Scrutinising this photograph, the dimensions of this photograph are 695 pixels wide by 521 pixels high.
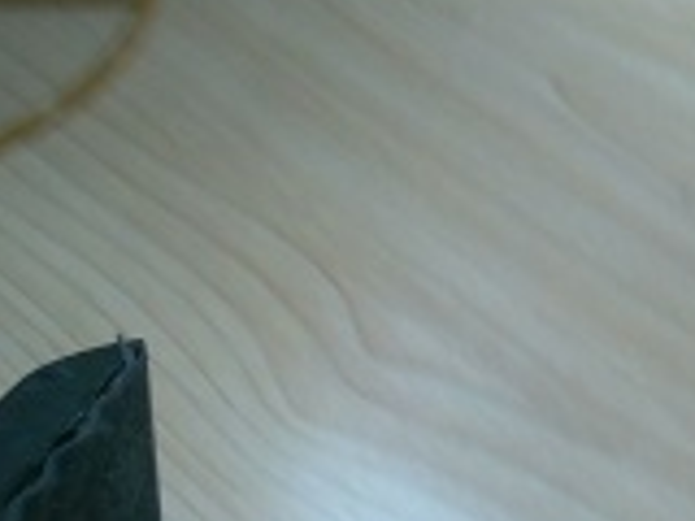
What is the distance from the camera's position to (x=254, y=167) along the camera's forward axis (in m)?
0.293

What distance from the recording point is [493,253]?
269 mm

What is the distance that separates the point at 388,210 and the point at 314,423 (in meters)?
0.071

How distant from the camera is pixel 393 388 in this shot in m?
0.248

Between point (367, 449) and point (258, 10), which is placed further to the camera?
point (258, 10)

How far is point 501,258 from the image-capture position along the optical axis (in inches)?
10.58

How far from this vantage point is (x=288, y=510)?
23.1 cm

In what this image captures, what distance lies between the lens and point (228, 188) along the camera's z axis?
28.8 cm

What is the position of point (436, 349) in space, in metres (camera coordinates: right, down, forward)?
(0.024, 0.024, 0.253)

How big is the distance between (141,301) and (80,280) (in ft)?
0.066

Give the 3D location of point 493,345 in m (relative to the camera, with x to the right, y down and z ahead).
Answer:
(0.040, 0.023, 0.253)

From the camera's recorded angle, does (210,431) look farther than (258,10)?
No

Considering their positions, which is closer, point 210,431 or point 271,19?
point 210,431

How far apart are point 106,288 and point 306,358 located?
0.061 m

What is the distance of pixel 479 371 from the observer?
0.815ft

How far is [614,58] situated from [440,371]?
0.132 meters

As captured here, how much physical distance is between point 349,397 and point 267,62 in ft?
0.417

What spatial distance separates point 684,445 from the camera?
231 millimetres

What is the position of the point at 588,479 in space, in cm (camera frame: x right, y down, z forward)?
(6.0, 5.5, 22.8)

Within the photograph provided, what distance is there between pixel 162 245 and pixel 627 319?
5.24 inches

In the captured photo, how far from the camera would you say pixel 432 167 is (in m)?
0.290
